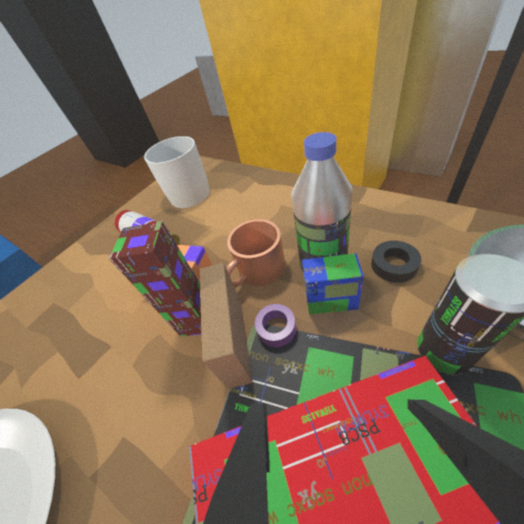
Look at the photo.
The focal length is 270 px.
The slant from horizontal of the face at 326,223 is 90°.
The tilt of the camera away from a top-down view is 42°.
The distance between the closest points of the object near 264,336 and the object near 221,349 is 1.6 centimetres.
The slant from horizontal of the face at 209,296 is 0°.
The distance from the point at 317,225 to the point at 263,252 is 8.8 centimetres.
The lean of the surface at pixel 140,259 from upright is 0°.
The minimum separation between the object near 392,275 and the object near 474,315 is 7.0 centimetres.
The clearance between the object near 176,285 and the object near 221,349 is 1.0 centimetres.
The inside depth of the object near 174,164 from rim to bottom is 10.1 centimetres.
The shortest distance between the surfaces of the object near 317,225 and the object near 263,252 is 2.3 centimetres.
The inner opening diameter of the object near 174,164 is 9.3 centimetres.
